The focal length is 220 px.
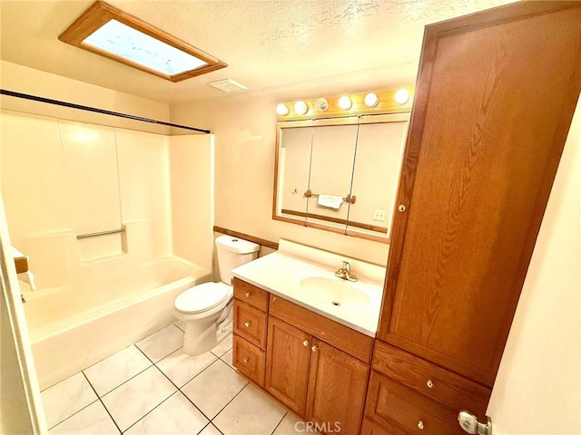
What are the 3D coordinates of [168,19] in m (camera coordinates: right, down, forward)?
(-0.55, -0.90, 0.99)

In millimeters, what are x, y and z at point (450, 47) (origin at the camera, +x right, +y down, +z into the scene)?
(509, -541, 697)

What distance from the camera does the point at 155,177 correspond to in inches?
97.6

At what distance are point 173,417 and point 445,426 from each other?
4.82 feet

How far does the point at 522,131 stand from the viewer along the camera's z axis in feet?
2.09

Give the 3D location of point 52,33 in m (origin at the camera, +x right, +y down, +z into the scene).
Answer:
(-1.25, -0.97, 1.15)

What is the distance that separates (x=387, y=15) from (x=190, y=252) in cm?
258

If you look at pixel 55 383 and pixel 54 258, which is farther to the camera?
pixel 54 258

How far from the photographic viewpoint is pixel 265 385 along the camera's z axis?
4.68 ft

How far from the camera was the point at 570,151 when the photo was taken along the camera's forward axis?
536mm

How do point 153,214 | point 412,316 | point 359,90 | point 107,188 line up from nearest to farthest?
point 412,316 → point 359,90 → point 107,188 → point 153,214

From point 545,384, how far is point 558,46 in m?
0.82

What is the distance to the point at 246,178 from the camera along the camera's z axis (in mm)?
1983

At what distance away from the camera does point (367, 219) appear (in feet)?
4.76

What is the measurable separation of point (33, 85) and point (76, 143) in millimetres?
441

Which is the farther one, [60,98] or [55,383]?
[60,98]

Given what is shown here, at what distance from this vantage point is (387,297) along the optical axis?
0.91 m

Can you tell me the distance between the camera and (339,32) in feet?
3.31

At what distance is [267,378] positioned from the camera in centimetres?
141

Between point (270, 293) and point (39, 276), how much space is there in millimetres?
2037

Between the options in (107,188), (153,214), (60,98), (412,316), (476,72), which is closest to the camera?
(476,72)

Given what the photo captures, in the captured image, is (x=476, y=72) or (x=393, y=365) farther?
(x=393, y=365)

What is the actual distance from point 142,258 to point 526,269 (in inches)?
119
